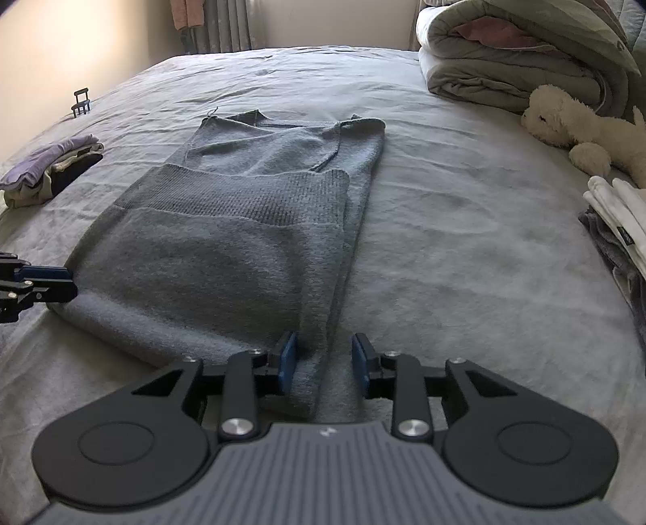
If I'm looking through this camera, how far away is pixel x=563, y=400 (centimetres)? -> approximately 12.8cm
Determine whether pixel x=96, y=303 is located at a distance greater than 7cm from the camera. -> yes
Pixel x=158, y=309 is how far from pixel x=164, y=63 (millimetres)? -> approximately 1848mm
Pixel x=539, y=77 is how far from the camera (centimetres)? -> approximately 42.0cm
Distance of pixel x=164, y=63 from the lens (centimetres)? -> approximately 126.6cm
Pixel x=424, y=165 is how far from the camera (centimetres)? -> approximately 31.5cm
